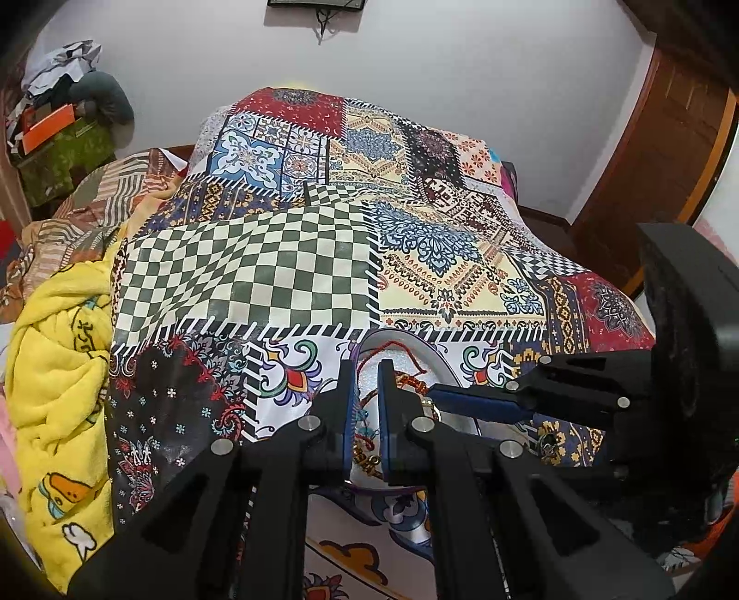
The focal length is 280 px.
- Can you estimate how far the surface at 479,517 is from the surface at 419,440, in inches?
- ~1.2 inches
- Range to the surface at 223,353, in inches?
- ~6.5 inches
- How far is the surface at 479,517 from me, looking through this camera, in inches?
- ~1.7 inches
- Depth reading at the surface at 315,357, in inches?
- ~6.9 inches
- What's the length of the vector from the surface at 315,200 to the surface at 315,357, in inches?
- ~11.2 inches
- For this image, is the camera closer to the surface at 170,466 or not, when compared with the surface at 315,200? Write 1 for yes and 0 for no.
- 1
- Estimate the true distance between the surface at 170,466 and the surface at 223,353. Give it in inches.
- ~3.5 inches
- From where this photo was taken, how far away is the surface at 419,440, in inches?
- ~2.8 inches
